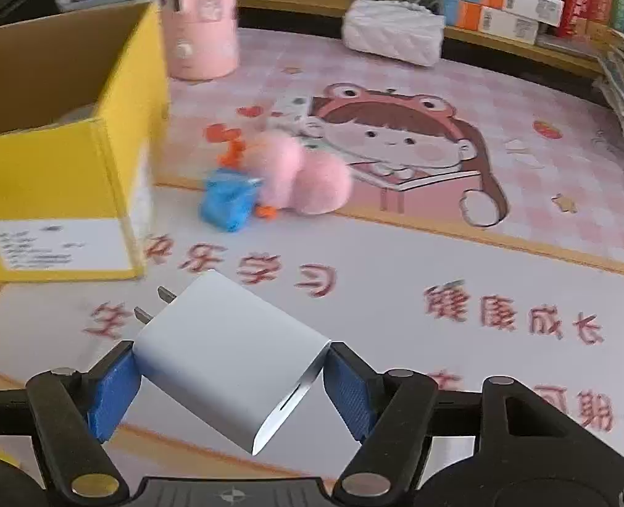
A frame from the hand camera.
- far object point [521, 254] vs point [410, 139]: point [410, 139]
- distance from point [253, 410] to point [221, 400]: 0.9 centimetres
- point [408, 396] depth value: 8.8 centimetres
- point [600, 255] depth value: 33.1 centimetres
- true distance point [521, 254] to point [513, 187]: 8.5 centimetres
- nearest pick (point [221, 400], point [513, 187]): point [221, 400]
